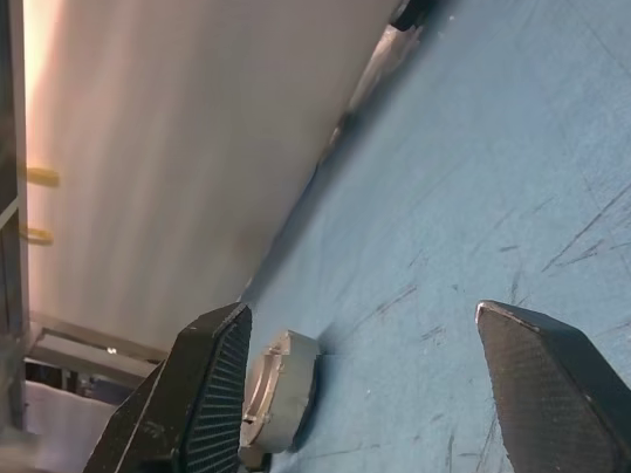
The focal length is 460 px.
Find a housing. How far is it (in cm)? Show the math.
Position in the image: (282, 388)
Opposite edges: (270, 453), (289, 331)
Size in pixels = √((289 - 270)² + (453 - 331)²) = 123 px
Physical size ≈ 9.8 cm
Distance from the camera = focal length · physical size / size in pixels = 460 · 9.8 / 123 = 36.7 cm
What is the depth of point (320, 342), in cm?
39.4
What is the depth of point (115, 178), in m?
0.74
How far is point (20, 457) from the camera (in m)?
0.89
